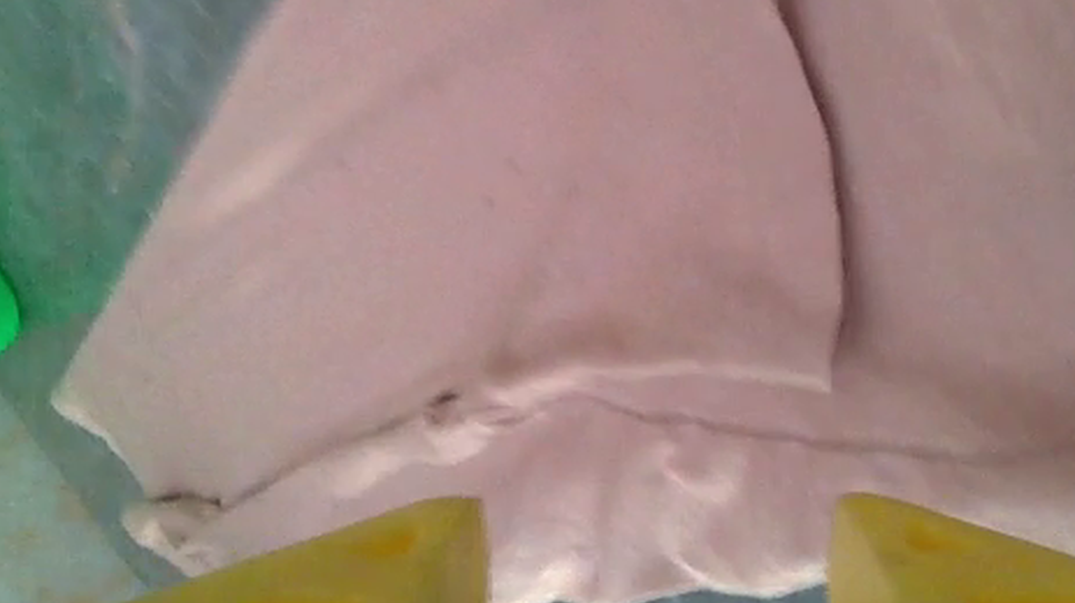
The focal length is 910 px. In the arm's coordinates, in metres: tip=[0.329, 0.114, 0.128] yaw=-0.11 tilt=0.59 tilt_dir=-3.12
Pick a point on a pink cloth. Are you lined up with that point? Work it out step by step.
Pink cloth: at (741, 126)
Spot straight below the gripper: (953, 165)
Error right in the image ≈ -0.046 m
Error up in the image ≈ -0.006 m, after correcting for the viewing angle (in raw pixels, the point is above the landing spot)
Image right, in the arm's axes = (cos(yaw), sin(yaw)) = (cos(-0.11), sin(-0.11)) = (0.994, -0.110)
Image up, in the arm's axes = (-sin(yaw), cos(yaw)) = (0.110, 0.994)
Move = error right × image right + error up × image up = -0.046 × (0.994, -0.110) + (-0.006) × (0.110, 0.994) = (-0.046, -0.001) m
New position = tip + move = (0.329, 0.114) + (-0.046, -0.001) = (0.283, 0.113) m
Length of the move = √((-0.046)² + (-0.001)²) = 0.046 m
Lined up (within 0.02 m)? 0.046 ≥ 0.02, so no
